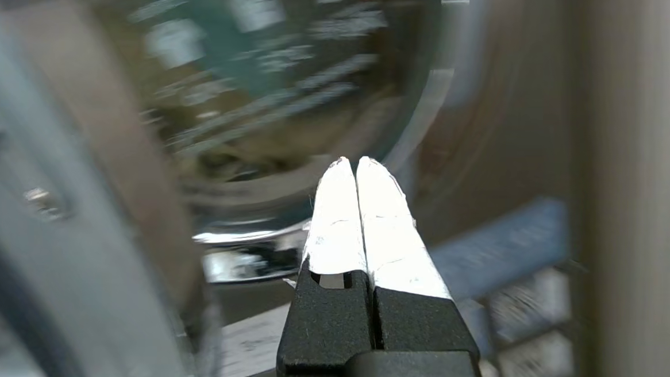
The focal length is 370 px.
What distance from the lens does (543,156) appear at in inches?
16.36

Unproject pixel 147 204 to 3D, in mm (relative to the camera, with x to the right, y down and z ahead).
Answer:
(-187, 16, 366)

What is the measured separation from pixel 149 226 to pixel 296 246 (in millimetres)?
152

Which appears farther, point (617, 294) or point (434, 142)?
point (617, 294)

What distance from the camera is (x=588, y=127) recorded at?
409 millimetres

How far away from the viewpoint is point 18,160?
32.0 cm

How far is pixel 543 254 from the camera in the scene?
0.477 metres

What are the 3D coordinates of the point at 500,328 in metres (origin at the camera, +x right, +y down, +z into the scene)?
(0.225, 0.190, 0.515)

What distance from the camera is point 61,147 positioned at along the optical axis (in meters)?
0.329

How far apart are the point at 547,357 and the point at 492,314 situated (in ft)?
0.512

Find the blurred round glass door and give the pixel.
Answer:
(300,93)

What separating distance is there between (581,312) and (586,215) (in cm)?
17.1

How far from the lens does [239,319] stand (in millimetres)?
436

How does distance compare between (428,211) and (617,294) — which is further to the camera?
(617,294)

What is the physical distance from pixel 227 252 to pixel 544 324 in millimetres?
450

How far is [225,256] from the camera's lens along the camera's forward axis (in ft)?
1.324

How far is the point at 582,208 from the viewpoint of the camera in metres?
0.462

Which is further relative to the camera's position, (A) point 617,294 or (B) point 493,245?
(A) point 617,294
